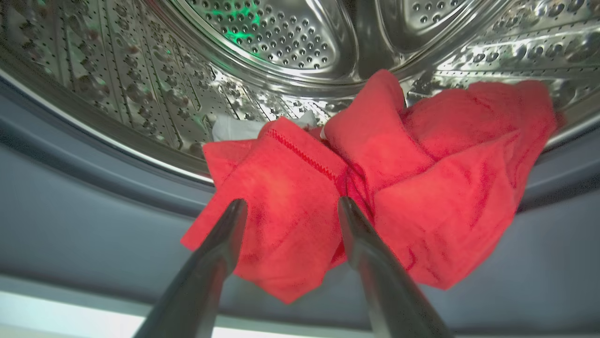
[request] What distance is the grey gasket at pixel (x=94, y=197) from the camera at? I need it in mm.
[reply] Approximately 134mm.
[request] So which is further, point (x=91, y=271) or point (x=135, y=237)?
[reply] Point (x=135, y=237) is the farther one.
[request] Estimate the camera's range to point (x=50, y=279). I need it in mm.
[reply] I'd say 101mm.
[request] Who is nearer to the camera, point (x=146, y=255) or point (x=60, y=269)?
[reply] Point (x=60, y=269) is the nearer one.
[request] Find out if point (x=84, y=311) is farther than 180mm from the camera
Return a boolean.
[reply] false
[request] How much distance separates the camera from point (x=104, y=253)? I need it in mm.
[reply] That's 120mm.
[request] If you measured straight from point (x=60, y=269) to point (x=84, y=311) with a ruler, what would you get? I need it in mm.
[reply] Around 24mm.
